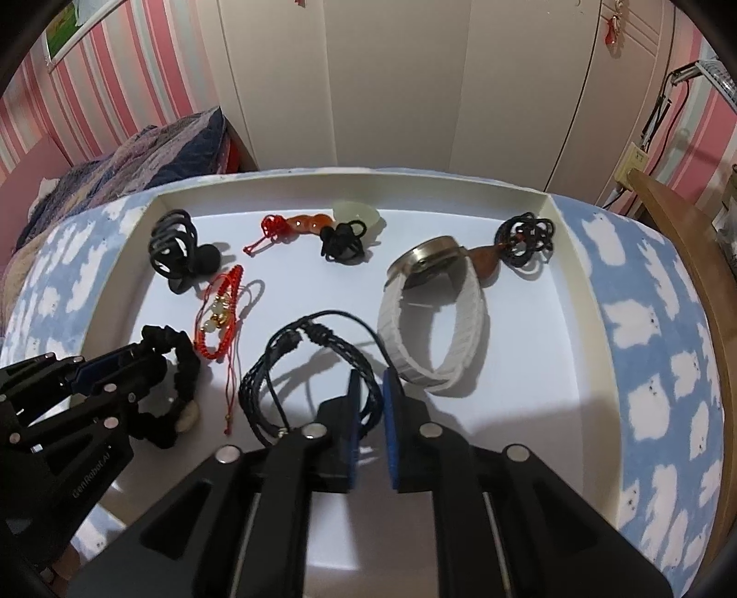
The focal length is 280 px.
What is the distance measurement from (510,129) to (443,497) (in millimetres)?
1028

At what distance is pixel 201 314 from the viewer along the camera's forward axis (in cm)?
16.5

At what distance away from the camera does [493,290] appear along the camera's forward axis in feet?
0.57

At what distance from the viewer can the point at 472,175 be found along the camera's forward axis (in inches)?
36.50

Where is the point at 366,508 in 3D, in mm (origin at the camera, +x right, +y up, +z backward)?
(-2, -102, -113)

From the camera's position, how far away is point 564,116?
0.62m

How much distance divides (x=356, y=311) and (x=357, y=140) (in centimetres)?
88.8

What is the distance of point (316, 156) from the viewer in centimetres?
91.7

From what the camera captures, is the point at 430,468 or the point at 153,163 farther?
the point at 153,163

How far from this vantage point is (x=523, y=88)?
0.59 metres

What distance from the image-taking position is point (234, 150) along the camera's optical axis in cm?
83.7

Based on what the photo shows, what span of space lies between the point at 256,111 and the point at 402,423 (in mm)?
1033

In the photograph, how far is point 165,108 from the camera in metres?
1.10

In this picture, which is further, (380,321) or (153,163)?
(153,163)

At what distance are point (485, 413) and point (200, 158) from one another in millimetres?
968

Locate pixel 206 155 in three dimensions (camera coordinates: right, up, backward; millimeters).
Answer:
(-522, 472, -710)

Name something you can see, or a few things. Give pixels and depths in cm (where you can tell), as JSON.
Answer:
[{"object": "white-strapped watch", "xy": [438, 313], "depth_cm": 16.6}, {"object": "black braided leather bracelet", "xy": [294, 368]}]

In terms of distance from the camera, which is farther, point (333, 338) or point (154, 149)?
point (154, 149)
